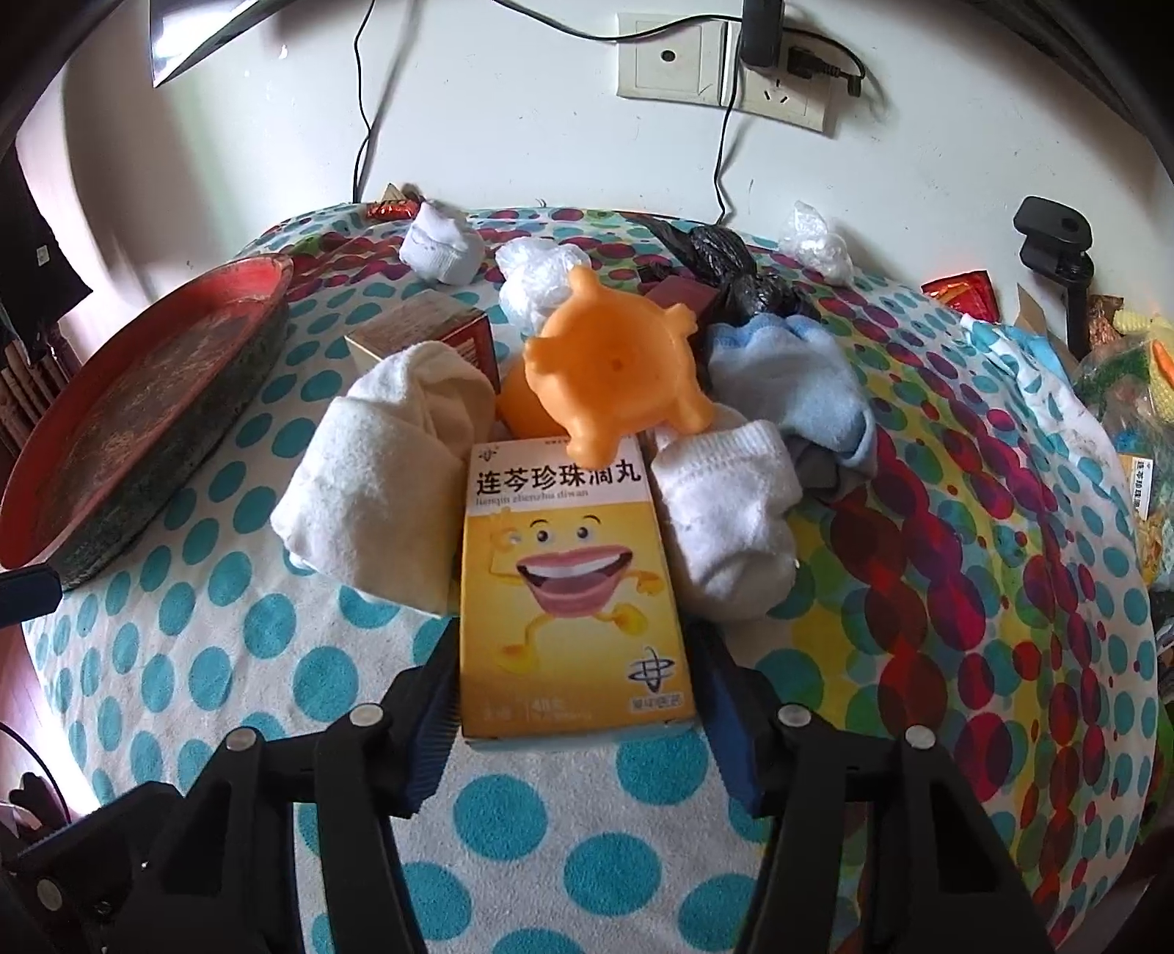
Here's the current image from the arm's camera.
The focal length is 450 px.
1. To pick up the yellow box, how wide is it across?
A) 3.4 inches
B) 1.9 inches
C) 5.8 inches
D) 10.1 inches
B) 1.9 inches
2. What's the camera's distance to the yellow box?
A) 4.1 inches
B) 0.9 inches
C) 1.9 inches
A) 4.1 inches
